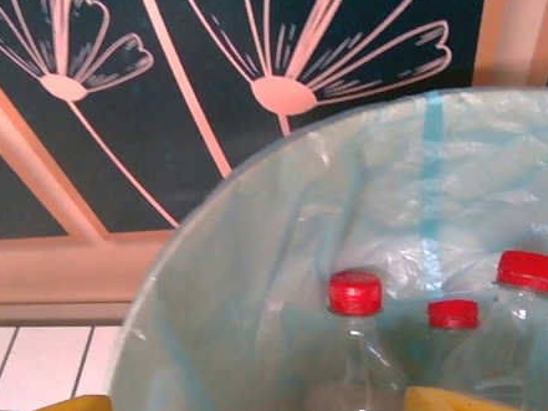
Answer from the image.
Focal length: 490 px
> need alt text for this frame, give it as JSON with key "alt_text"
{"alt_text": "Wrist camera view of clear plastic bottles with red caps in a round, plastic-lined container, next to a dark panel with pink flower drawings."}
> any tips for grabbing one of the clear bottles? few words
Grip gently, avoid snagging the liner.
> Depth to pixel (433, 222), please.
about 261 millimeters
> Looking at this photo, is pixel (452, 34) or the bin at (208, 343) farther from where the picture was taken?
pixel (452, 34)
> pixel (357, 349) vs pixel (73, 365), which is further away
pixel (73, 365)
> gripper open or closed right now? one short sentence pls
The gripper looks open, with its two yellow tips well apart.
